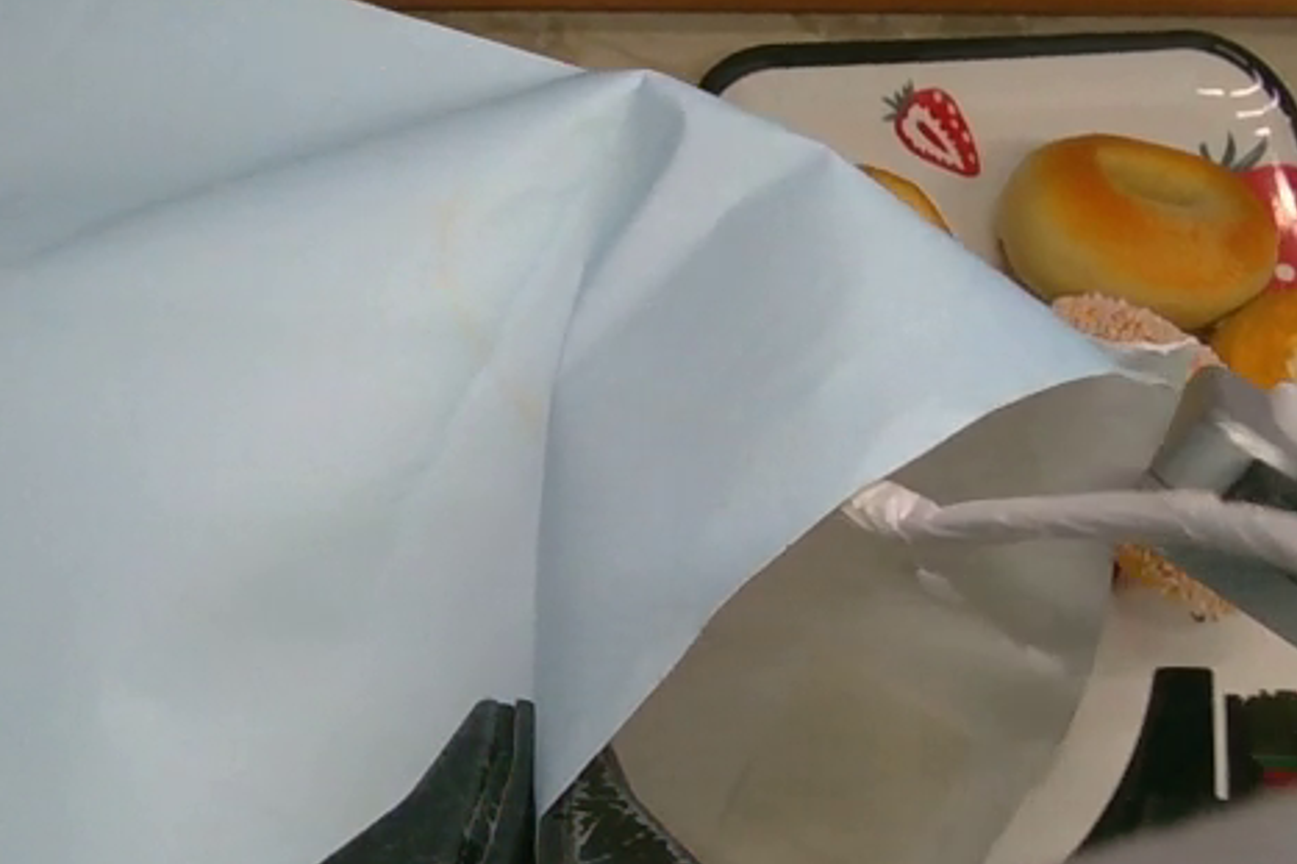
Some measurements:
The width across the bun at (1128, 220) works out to 4 inches.
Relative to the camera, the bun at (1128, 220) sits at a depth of 16 inches.
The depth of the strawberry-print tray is 18 inches.
